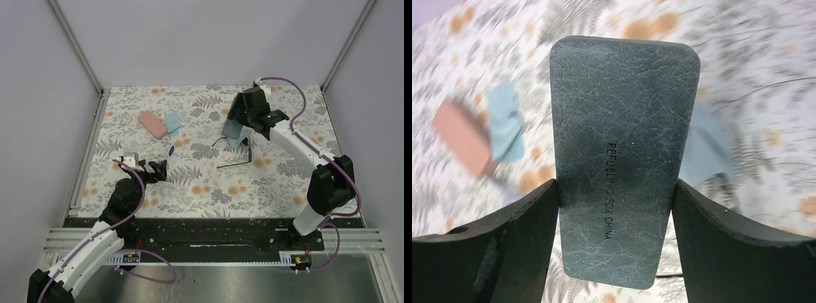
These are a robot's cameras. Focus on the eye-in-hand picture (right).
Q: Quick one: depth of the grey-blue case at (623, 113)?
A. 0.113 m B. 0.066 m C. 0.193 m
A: A
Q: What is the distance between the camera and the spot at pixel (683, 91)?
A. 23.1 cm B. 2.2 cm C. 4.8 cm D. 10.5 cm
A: D
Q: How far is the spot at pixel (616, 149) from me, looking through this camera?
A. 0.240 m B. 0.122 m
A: B
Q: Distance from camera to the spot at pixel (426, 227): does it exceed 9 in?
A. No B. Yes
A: B
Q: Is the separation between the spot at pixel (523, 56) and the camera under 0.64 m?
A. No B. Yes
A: B
